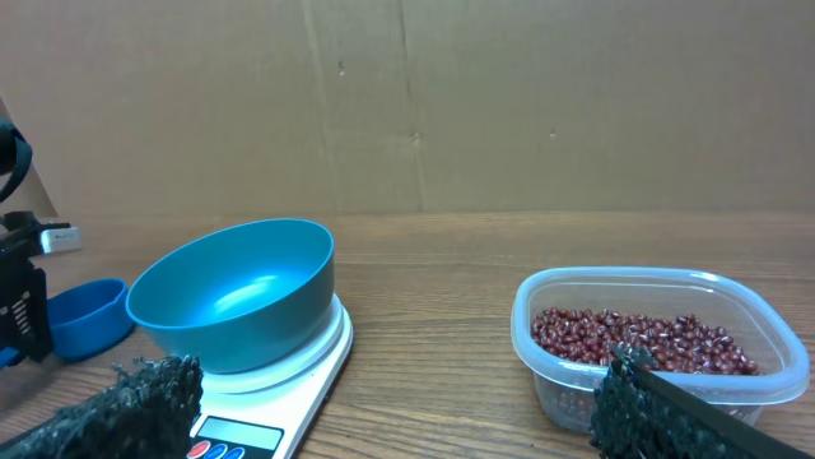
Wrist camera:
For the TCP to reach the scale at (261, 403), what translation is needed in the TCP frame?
10.8 cm left, 17.7 cm down and 15.3 cm forward
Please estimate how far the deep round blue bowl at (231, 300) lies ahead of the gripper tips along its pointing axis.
26.5 cm
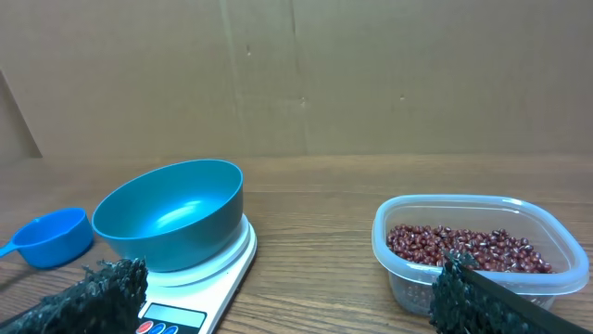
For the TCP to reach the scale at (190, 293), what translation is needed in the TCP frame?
10.8 cm left, 17.7 cm down and 15.3 cm forward
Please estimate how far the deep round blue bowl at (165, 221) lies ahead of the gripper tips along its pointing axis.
26.1 cm
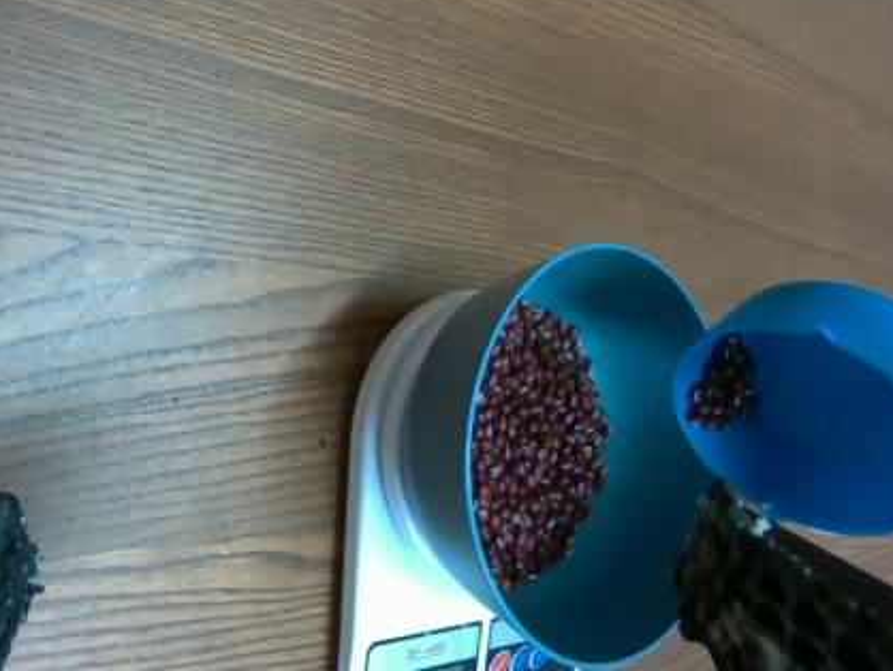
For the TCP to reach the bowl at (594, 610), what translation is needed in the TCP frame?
9.8 cm right, 18.8 cm down and 14.0 cm forward
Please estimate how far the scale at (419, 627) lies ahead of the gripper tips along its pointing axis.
14.4 cm
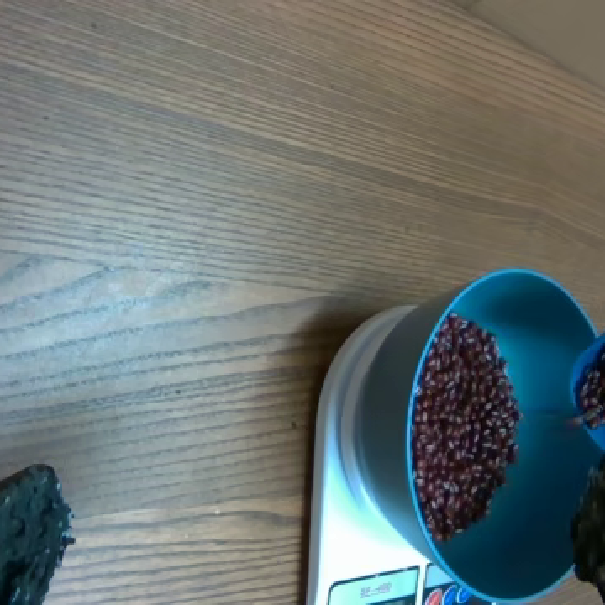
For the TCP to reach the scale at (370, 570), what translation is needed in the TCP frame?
2.2 cm right, 20.5 cm down and 14.4 cm forward
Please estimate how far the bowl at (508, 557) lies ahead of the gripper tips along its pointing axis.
14.0 cm
